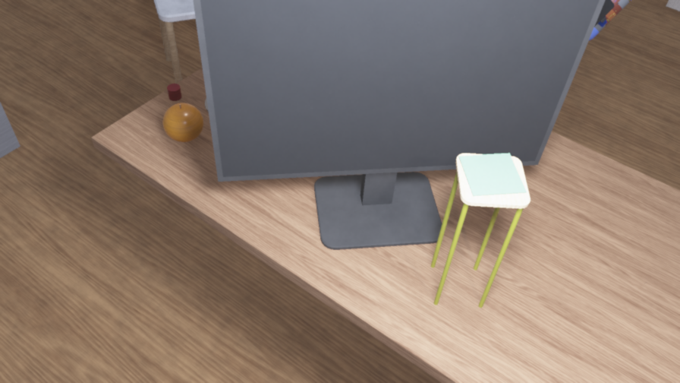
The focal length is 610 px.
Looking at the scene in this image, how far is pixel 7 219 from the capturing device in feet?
6.949

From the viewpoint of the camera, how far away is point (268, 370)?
5.882 ft

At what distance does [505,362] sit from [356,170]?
38.4cm

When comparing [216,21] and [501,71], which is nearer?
[216,21]

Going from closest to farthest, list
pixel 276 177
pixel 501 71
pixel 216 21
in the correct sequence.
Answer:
pixel 216 21 → pixel 501 71 → pixel 276 177

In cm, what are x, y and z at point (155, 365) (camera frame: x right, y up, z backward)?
(-53.8, -50.7, -178.6)

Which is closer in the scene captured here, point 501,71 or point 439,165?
point 501,71

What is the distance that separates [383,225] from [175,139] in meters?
0.440

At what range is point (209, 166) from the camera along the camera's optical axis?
1.171m

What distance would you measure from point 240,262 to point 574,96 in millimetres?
1698

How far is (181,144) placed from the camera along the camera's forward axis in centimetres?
120.8

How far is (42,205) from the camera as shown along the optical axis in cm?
216.9

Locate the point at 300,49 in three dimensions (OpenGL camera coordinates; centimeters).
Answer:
(-5.5, 19.4, -83.7)

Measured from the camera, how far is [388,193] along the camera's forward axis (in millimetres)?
1096

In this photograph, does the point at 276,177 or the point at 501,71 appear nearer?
the point at 501,71

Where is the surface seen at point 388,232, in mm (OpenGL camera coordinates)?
(86, -73, -1071)

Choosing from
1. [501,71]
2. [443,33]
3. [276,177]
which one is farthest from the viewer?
[276,177]

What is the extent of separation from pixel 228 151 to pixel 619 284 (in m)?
0.688

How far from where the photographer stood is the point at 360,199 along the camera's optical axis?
1.121 m

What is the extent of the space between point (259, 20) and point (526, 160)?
1.743ft

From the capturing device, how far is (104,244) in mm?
2069

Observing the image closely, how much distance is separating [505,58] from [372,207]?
0.362 metres

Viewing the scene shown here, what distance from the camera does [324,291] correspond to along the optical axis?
99.5 centimetres
